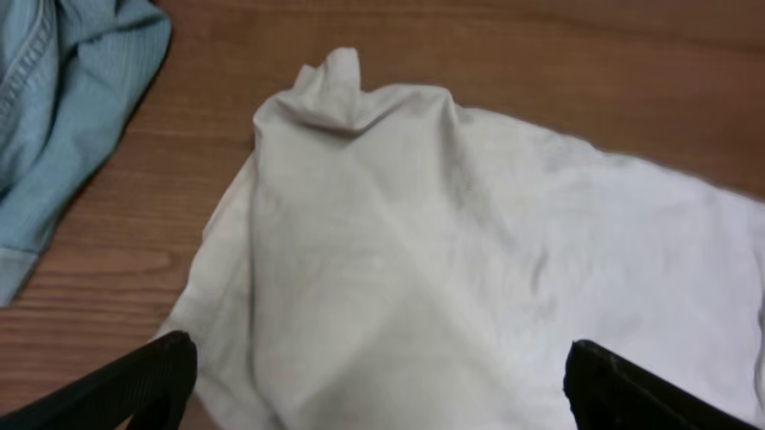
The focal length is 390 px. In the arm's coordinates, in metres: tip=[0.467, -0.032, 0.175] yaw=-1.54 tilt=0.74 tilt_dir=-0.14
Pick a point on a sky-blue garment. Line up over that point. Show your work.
Sky-blue garment: pixel (84, 47)
Spot straight below the gripper: (340, 335)
Offset right in the image ≈ -0.191 m
Offset up in the image ≈ 0.193 m
Image right, in the arm's axes = (cos(yaw), sin(yaw)) = (cos(-1.54), sin(-1.54)) = (0.031, -1.000)
Image up, in the arm's axes = (-sin(yaw), cos(yaw)) = (1.000, 0.031)
Move = offset right · image right + offset up · image up = -0.191 · (0.031, -1.000) + 0.193 · (1.000, 0.031) = (0.187, 0.197) m
Target = tip + move = (0.467, -0.032) + (0.187, 0.197) = (0.654, 0.165) m
Length of the move = √(0.187² + 0.197²) = 0.272 m
Already lined up (within 0.02 m)? 0.272 ≥ 0.02, so no
